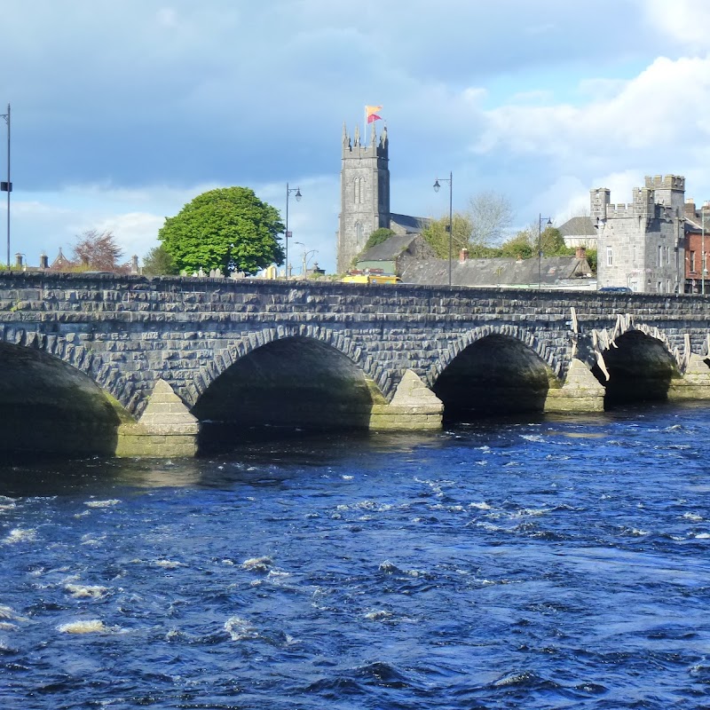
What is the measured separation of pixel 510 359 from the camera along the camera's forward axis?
49.0 metres

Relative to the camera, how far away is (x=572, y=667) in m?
16.6

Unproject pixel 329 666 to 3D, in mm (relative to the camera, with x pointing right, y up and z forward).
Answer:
(-347, -4263, 16641)

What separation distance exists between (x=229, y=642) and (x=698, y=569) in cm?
897

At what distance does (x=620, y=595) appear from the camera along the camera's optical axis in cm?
1994

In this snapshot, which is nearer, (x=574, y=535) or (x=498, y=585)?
(x=498, y=585)

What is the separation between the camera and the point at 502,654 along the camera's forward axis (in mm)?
17109

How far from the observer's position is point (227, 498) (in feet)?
93.0

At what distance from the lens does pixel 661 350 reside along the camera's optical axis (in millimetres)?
54688

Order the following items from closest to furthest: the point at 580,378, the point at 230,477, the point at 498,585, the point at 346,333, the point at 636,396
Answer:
the point at 498,585
the point at 230,477
the point at 346,333
the point at 580,378
the point at 636,396

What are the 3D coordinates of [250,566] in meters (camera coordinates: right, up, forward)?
(-1.87, -3.79, 21.77)

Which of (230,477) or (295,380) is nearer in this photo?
(230,477)

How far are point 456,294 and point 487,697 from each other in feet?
90.4

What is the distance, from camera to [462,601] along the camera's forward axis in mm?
19672

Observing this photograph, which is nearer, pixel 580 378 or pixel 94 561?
pixel 94 561

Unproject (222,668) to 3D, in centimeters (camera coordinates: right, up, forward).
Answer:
(-180, -425, 1645)

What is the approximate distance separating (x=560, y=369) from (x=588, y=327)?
7.78 feet

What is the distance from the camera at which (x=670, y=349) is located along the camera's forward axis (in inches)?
2126

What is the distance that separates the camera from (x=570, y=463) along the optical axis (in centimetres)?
3466

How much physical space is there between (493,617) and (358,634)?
7.46 feet

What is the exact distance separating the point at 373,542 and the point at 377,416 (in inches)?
668

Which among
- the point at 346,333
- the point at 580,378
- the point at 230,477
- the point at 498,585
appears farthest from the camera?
the point at 580,378

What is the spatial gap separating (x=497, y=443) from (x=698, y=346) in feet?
64.9
